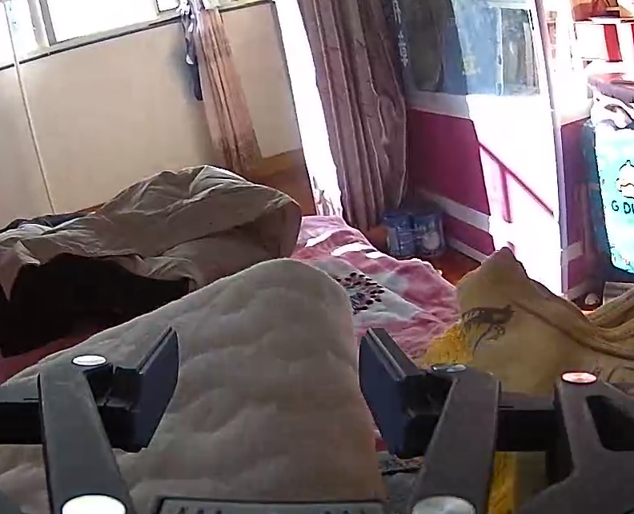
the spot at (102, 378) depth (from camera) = 9 cm
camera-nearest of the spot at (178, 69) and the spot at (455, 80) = the spot at (455, 80)
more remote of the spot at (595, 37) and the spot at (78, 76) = the spot at (78, 76)
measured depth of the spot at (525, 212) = 156 cm
